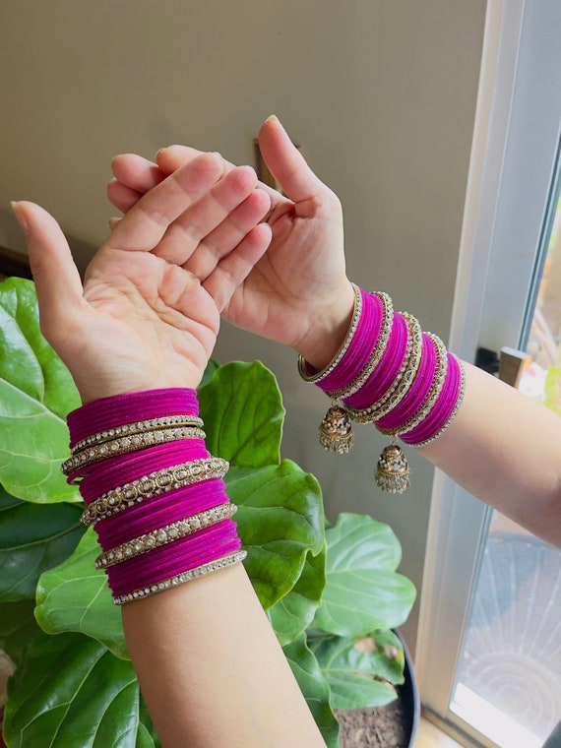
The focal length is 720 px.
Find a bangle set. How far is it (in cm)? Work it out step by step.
Location: (151, 490)
Endpoints: (121, 396), (180, 583)
Apparent size = sqrt((180 - 121)^2 + (583 - 396)^2) = 196 px
Physical size ≈ 8.7 cm
Depth = focal length * physical size / apparent size = 720 * 8.7 / 196 = 32.0 cm
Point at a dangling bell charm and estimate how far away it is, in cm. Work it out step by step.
Location: (393, 469)
Endpoints: (391, 444), (394, 492)
Apparent size = sqrt((394 - 391)^2 + (492 - 444)^2) = 48 px
Physical size ≈ 3.0 cm
Depth = focal length * physical size / apparent size = 720 * 3.0 / 48 = 45.0 cm
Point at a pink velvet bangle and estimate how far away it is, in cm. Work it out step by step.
Location: (174, 557)
Endpoints: (109, 584), (236, 532)
Apparent size = sqrt((236 - 109)^2 + (584 - 532)^2) = 137 px
Physical size ≈ 5.9 cm
Depth = focal length * physical size / apparent size = 720 * 5.9 / 137 = 31.0 cm
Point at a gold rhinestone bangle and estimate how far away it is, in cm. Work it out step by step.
Location: (153, 486)
Endpoints: (80, 518), (225, 461)
Apparent size = sqrt((225 - 80)^2 + (518 - 461)^2) = 156 px
Physical size ≈ 6.9 cm
Depth = focal length * physical size / apparent size = 720 * 6.9 / 156 = 31.8 cm
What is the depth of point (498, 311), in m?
0.507
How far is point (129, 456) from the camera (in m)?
0.321
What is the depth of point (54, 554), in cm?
47.6
